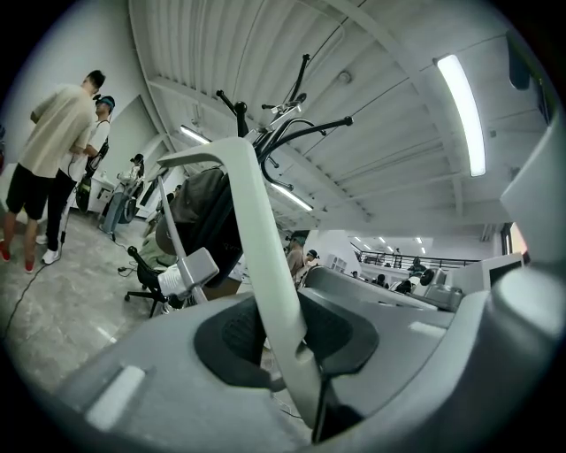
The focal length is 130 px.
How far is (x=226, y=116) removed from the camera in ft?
5.858

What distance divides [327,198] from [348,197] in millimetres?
595

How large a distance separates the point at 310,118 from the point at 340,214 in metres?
2.567

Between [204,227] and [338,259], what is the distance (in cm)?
464.2

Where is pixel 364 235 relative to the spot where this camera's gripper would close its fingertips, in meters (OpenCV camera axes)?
(2.513, 0.264, 3.624)

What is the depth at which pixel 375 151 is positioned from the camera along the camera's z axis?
1.565 meters

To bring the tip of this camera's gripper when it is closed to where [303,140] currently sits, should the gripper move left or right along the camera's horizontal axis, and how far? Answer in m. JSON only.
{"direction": "right", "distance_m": 0.341}

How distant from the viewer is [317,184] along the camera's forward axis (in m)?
2.955

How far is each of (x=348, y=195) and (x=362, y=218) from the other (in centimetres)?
74.4

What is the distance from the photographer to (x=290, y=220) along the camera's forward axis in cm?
475.9

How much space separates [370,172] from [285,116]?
2284mm

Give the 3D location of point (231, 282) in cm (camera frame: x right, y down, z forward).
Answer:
(-61.6, 68.4, 146.7)

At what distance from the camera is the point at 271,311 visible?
0.252ft

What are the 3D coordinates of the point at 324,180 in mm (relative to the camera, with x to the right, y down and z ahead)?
(819, -905, 2516)

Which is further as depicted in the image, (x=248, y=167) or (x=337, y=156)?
(x=337, y=156)

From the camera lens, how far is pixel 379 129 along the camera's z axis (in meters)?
1.241

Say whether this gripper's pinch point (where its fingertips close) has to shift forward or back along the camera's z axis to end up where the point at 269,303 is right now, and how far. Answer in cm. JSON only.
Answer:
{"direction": "back", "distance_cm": 3.3}

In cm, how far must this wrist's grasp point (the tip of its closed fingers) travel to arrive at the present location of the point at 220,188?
24.7

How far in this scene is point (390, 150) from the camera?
141.3 centimetres

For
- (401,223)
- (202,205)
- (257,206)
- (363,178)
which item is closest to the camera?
(257,206)

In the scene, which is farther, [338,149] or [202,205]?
[338,149]

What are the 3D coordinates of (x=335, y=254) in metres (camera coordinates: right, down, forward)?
(1.773, 0.974, 4.269)

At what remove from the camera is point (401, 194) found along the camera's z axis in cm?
193.9

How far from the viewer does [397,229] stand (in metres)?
2.883

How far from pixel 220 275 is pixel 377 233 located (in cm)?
418.4

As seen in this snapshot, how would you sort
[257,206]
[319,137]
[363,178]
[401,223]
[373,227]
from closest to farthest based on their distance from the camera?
[257,206] < [319,137] < [363,178] < [401,223] < [373,227]
